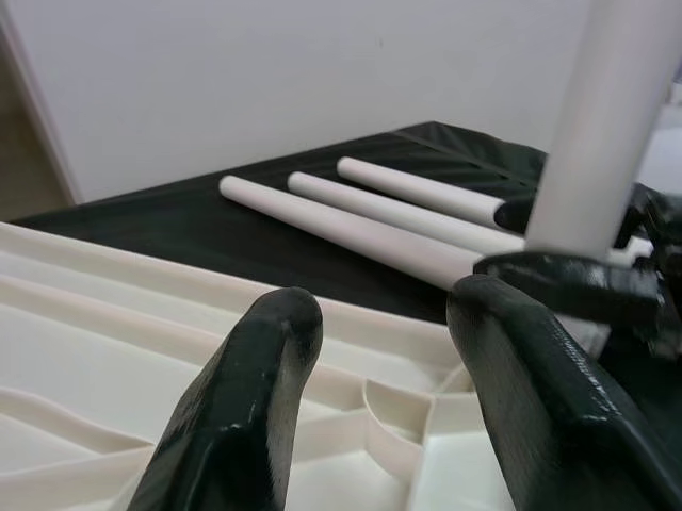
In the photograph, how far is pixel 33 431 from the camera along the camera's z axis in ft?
0.728

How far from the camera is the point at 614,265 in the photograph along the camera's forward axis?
0.591ft

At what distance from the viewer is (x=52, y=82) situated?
484 millimetres

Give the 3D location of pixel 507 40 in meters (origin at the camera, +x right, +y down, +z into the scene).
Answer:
(0.298, -0.414, 0.801)

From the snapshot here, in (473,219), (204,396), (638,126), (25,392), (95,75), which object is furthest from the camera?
(95,75)

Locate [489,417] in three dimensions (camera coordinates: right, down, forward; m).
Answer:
(0.027, 0.030, 0.082)

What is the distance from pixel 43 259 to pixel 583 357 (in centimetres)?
43.0

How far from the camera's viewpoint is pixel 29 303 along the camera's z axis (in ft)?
1.055

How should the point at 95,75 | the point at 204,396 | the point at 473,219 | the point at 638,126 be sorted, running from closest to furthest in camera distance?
the point at 204,396
the point at 638,126
the point at 473,219
the point at 95,75

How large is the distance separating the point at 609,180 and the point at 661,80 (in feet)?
0.124

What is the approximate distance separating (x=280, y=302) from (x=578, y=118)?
0.145 metres

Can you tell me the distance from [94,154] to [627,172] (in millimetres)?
578

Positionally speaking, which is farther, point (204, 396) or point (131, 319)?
point (131, 319)

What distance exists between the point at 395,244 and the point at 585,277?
0.501ft

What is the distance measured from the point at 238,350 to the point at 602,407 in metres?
0.053

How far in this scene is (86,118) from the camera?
516 millimetres

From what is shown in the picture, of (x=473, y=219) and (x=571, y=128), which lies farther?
(x=473, y=219)

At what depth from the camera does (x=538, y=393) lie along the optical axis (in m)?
0.062

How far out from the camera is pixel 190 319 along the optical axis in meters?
0.298

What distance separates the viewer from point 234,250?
1.246 ft

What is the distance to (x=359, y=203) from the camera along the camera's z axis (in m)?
0.409

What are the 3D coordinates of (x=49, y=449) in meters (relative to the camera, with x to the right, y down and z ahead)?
(-0.148, 0.093, 0.210)
